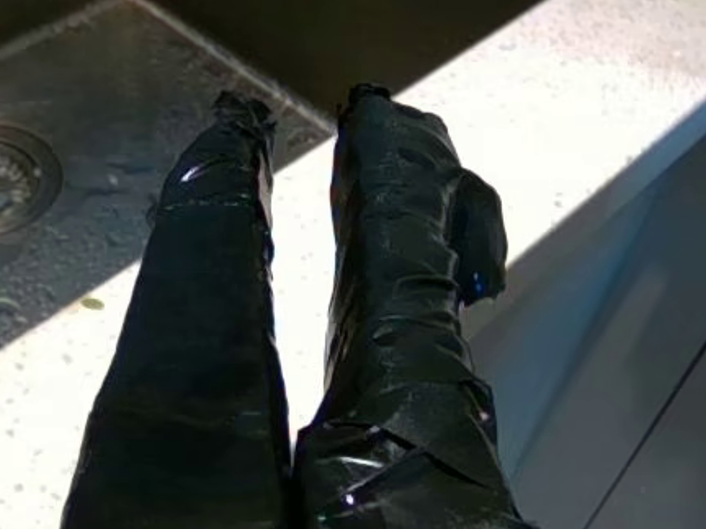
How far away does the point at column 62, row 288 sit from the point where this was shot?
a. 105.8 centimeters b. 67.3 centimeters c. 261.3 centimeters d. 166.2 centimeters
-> b
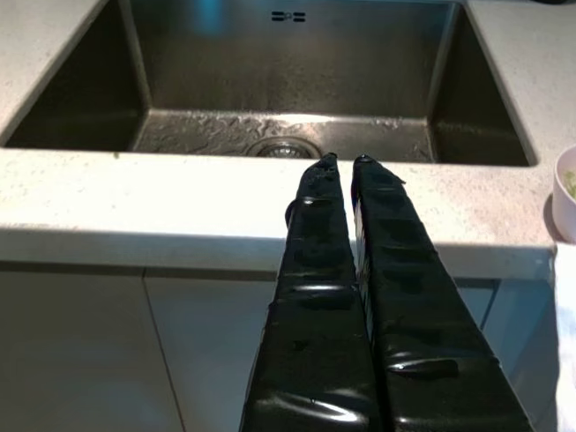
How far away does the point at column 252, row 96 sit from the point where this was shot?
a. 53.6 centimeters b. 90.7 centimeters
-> b
